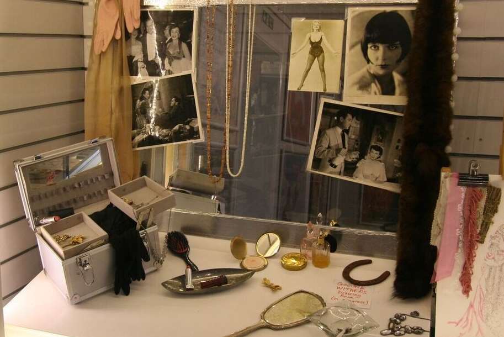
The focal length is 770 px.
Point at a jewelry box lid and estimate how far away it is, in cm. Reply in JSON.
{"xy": [67, 178], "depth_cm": 191.4}
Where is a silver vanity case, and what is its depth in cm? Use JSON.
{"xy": [85, 196], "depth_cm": 194.2}
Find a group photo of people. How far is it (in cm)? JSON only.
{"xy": [357, 145], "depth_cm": 190.3}
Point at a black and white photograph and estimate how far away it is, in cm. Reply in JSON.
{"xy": [378, 55], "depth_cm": 185.6}
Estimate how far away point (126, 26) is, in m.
2.00
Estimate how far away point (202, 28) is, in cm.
196.6
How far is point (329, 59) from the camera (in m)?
1.89
